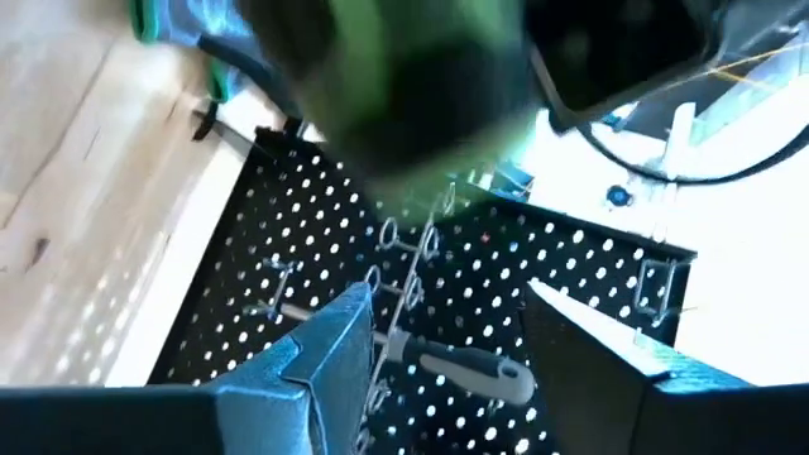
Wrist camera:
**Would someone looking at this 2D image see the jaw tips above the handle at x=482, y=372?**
Yes.

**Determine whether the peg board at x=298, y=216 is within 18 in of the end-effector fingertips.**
yes

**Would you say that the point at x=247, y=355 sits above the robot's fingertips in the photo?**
No.

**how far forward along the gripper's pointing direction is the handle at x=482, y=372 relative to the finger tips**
12.8 cm forward.

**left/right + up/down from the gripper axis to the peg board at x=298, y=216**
Move the gripper 11.6 cm to the left and 6.7 cm down.

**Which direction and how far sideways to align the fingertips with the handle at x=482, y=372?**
Just about 3.6 cm to the right.

